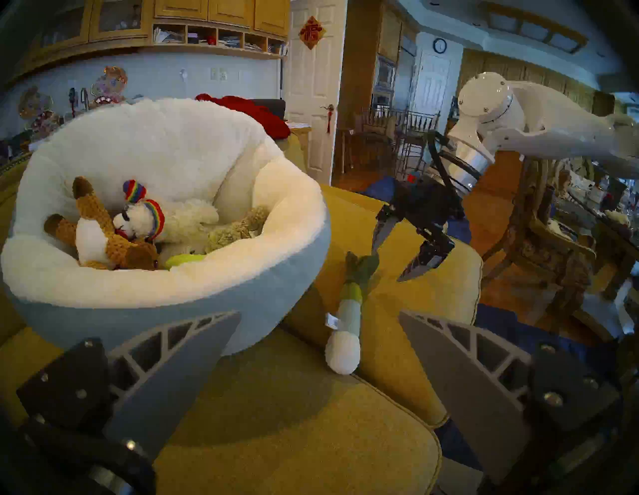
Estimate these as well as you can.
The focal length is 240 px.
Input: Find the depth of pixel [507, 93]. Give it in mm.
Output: ~259 mm
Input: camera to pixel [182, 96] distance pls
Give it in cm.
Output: ~180.3 cm
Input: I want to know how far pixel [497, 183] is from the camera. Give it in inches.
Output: ~130.6 in
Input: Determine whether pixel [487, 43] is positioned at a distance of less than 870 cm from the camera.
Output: Yes
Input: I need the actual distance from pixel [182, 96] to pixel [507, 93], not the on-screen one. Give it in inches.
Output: ~91.8 in
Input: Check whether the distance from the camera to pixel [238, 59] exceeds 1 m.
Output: Yes
